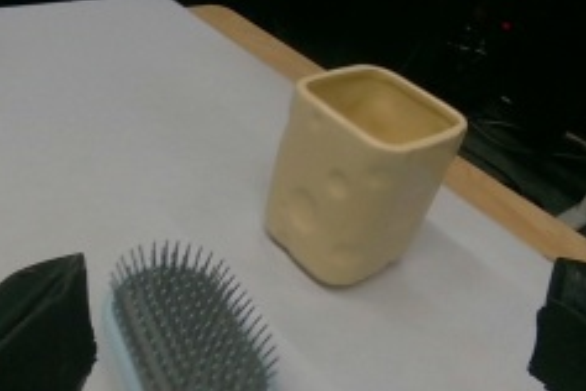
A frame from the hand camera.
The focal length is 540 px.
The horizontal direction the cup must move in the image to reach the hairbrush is left.
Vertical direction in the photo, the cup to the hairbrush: down.
